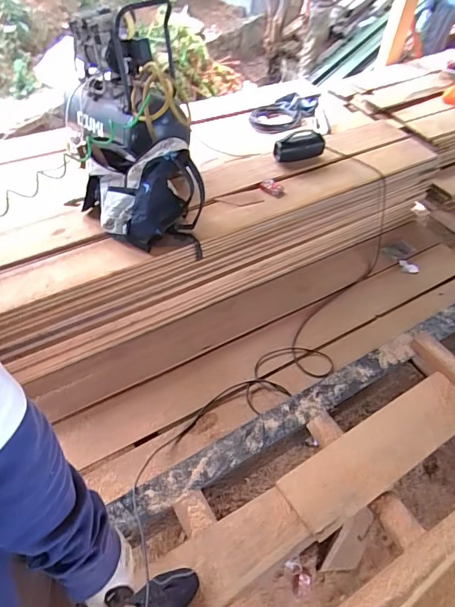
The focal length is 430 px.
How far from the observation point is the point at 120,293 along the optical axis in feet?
5.17

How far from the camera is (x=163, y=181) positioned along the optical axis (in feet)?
5.04

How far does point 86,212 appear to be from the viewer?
1688mm

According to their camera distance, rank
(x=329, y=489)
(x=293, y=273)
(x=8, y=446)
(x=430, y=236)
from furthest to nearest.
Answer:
(x=430, y=236)
(x=293, y=273)
(x=329, y=489)
(x=8, y=446)

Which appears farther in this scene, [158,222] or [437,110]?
[437,110]

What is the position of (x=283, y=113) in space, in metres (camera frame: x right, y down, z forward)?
(0.310, -1.046, 2.347)

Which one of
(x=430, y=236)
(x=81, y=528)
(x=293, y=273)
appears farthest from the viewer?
(x=430, y=236)

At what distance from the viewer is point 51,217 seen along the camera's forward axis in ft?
5.74

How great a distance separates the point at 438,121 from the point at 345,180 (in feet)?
3.23

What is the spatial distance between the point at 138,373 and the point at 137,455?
1.077 feet

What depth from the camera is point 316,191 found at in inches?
72.32

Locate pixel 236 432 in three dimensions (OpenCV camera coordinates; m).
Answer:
(0.029, 0.420, 1.386)

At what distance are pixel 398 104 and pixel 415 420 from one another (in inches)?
75.41

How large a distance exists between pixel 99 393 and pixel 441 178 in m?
2.05

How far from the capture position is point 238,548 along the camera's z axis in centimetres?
114.1

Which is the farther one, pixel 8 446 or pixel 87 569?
pixel 87 569

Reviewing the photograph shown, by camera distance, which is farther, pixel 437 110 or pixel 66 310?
pixel 437 110

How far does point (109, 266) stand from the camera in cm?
150.5

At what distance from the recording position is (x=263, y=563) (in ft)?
3.71

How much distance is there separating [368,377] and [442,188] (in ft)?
4.35

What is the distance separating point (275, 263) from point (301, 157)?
0.52 metres

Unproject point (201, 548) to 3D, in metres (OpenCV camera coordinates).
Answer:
(-0.071, 0.656, 1.143)

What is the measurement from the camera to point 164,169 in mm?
1503
